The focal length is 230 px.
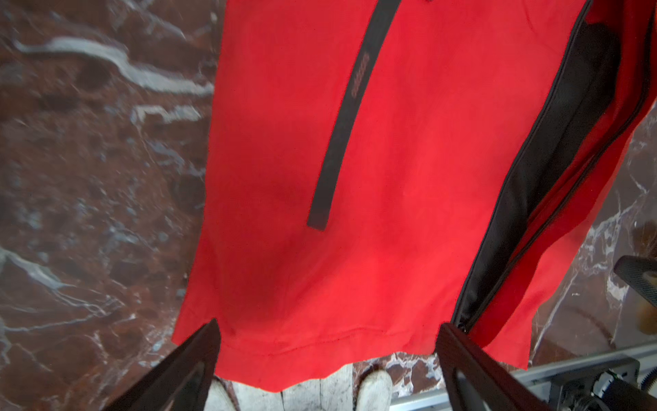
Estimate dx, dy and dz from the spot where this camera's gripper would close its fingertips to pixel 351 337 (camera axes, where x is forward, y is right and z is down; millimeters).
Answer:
(79, 19, 42)

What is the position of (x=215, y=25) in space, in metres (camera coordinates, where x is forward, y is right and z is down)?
(0.147, -0.071, -0.107)

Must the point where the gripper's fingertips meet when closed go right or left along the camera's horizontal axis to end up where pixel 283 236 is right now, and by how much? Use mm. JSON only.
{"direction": "left", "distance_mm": 25}

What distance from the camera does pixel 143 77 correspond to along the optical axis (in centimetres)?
13.8

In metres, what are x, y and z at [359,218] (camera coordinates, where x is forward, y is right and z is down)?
(0.156, 0.021, 0.009)

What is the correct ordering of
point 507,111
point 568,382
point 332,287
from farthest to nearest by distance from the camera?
1. point 568,382
2. point 507,111
3. point 332,287

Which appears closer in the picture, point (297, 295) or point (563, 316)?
point (297, 295)

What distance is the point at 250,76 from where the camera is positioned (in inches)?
4.86

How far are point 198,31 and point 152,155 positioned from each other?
78 mm

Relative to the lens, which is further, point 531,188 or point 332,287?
point 531,188

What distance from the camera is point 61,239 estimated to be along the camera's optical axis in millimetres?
132

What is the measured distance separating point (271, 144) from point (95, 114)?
0.104m

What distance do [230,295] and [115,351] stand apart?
0.090 metres

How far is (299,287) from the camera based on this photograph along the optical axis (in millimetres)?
137

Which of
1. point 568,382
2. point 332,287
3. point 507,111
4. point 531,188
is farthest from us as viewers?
point 568,382

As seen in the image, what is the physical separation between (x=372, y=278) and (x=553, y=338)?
0.306 meters

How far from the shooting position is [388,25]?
144mm

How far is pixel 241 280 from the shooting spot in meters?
0.128

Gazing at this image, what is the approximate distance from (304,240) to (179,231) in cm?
8.3

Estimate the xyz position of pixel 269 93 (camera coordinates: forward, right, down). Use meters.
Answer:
(0.125, -0.032, -0.057)

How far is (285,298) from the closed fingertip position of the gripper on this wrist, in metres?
0.046

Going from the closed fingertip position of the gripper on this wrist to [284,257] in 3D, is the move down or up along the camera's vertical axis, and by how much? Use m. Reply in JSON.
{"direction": "up", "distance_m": 0.022}

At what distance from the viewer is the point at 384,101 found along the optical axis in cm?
14.9

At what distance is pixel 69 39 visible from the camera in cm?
12.7

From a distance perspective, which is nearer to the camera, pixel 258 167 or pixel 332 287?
pixel 258 167

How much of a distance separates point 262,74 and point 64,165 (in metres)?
0.122

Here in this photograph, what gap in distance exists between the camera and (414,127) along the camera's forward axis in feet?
0.518
